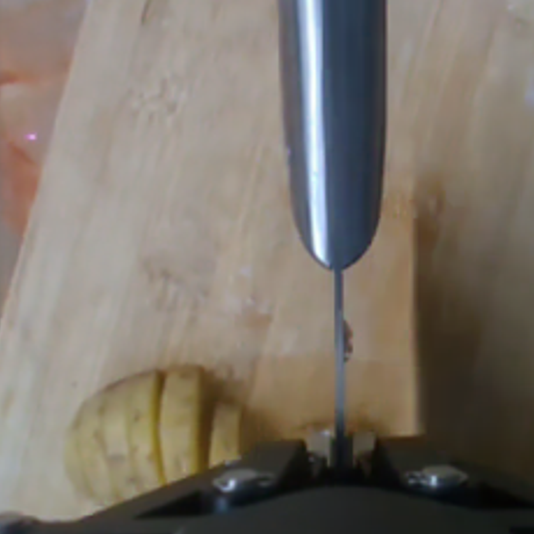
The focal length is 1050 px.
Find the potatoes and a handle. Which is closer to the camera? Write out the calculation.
Potatoes: pixel (163, 435), depth ≈ 28.7 cm
Handle: pixel (333, 10), depth ≈ 15.3 cm
Compare the depths: 15.3 < 28.7
Answer: handle
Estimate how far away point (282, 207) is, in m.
0.303
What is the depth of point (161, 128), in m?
0.306
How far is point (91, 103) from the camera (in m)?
0.308
